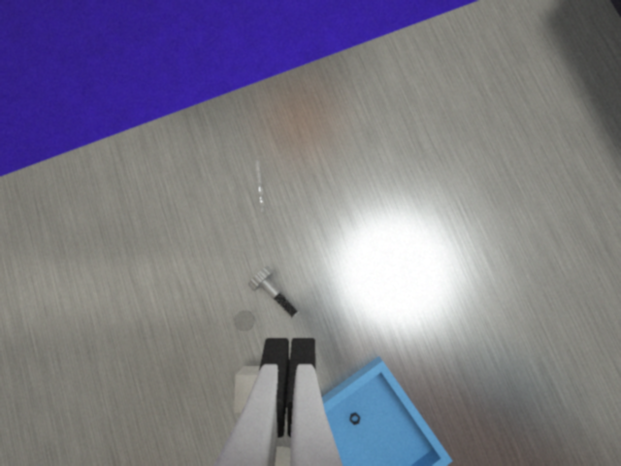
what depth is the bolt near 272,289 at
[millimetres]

341 mm

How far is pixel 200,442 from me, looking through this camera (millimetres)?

342 mm

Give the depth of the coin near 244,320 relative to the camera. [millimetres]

355 mm

